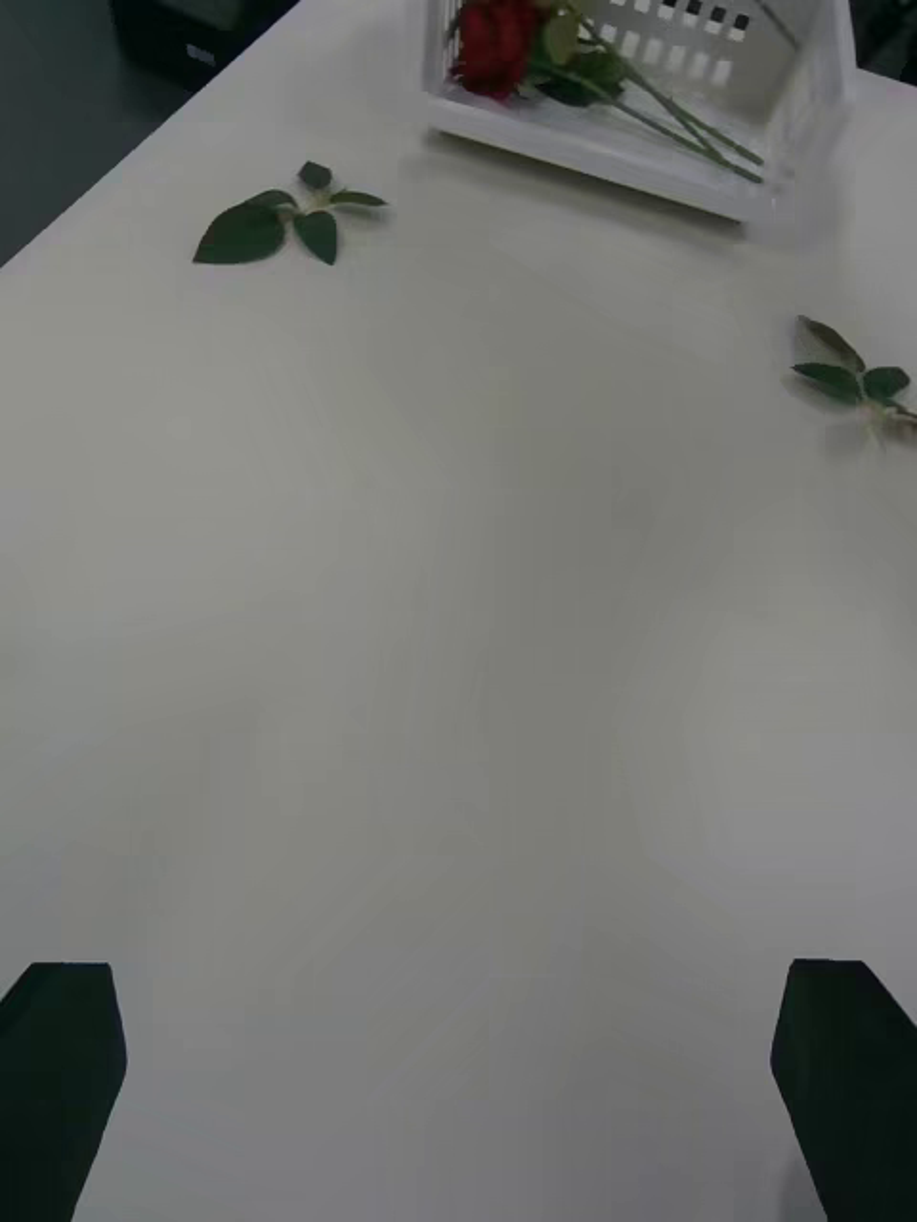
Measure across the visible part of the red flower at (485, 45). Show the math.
Actual span ~ 6.8 cm
Edge pixels: (458, 42), (532, 51)
Apparent span = sqrt((532 - 458)**2 + (51 - 42)**2) = 75 px
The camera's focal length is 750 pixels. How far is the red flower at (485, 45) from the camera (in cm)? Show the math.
Distance from the camera = focal length * actual span / apparent span = 750 * 6.8 / 75 = 68.0 cm
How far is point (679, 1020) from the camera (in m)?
0.33
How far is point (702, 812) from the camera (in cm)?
37.9
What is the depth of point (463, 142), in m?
0.68
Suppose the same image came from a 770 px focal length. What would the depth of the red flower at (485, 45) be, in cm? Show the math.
Distance from the camera = focal length * actual span / apparent span = 770 * 6.8 / 75 = 69.8 cm
